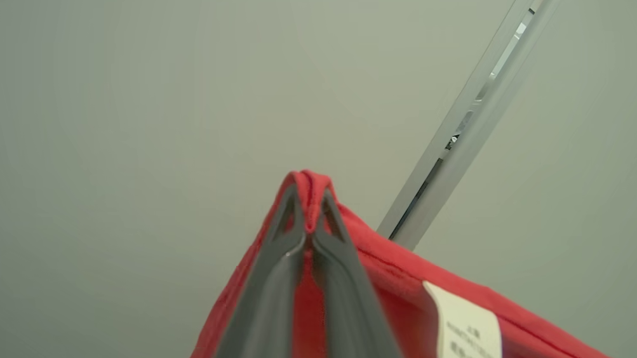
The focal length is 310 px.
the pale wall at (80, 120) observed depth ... 412 mm.
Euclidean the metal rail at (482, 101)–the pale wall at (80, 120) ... 612 mm.
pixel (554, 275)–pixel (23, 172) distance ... 941 mm.
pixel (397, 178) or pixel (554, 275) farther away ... Pixel (554, 275).
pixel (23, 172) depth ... 415 mm.
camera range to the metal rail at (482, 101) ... 510 mm.
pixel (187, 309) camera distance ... 519 mm.
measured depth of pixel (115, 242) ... 466 mm.
